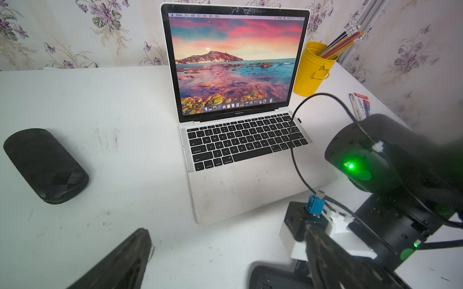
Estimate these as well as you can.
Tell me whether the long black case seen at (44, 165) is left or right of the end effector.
left
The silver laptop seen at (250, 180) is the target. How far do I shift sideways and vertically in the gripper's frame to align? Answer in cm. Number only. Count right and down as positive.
[4.2, 12.0]
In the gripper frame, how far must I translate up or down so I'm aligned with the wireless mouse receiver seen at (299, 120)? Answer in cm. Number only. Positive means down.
6.0
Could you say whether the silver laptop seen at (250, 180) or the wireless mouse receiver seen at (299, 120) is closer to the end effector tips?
silver laptop
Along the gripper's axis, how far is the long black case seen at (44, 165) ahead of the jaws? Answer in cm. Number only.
15.0
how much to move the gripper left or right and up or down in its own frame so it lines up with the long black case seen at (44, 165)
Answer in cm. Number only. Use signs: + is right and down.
[-29.0, 5.7]
